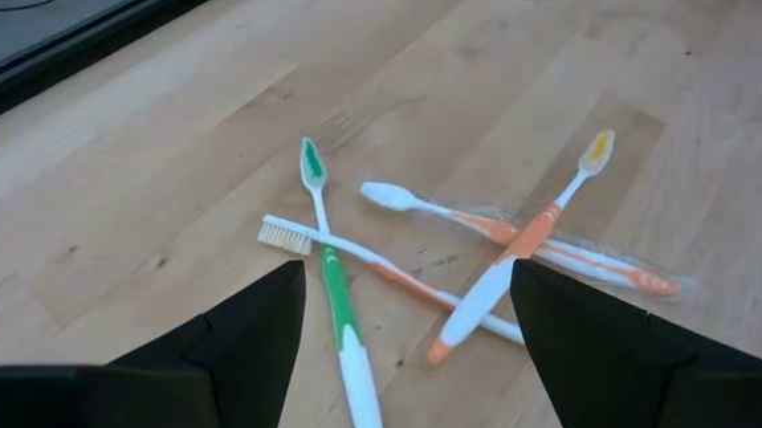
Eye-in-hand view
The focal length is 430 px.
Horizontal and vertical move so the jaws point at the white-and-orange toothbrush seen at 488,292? 5.2 cm right / 6.6 cm down
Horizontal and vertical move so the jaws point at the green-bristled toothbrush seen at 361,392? 1.3 cm left / 9.8 cm down
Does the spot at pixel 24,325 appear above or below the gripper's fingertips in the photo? below
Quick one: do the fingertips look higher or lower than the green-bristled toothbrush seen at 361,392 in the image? higher
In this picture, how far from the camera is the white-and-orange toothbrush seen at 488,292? 22.1 cm
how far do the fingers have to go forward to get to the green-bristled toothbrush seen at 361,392 6.0 cm
